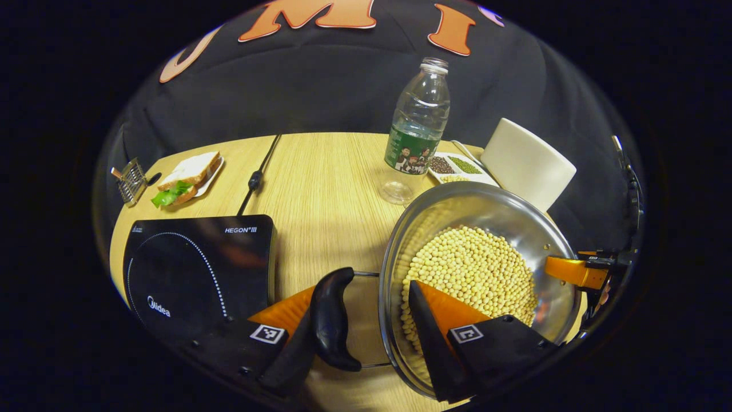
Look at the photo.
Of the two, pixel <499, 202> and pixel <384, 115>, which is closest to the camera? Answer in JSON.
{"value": "pixel <499, 202>"}
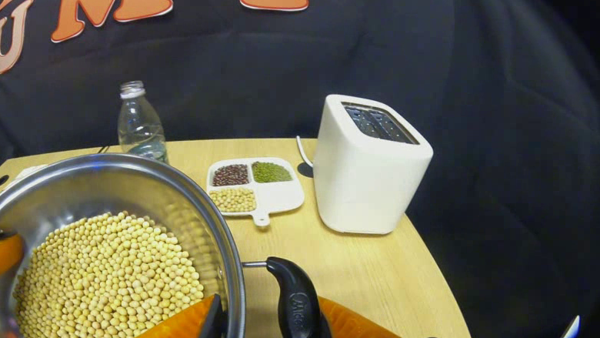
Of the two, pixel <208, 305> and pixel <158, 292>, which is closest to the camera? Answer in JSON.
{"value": "pixel <208, 305>"}
